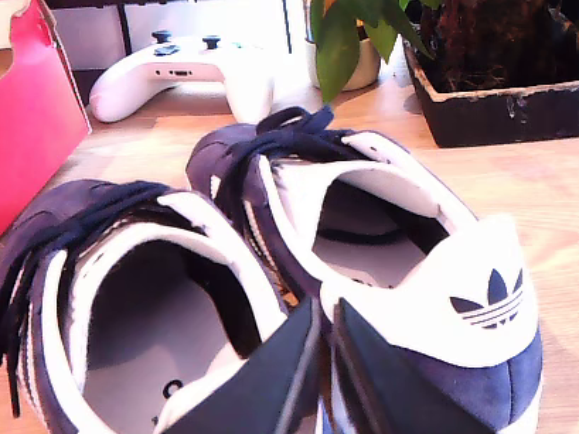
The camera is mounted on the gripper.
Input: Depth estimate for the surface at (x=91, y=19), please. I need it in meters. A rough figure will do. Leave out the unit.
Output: 0.59
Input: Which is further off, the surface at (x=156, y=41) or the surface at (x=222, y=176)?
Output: surface at (x=156, y=41)
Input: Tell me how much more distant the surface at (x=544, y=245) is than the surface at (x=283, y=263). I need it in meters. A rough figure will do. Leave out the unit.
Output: 0.10
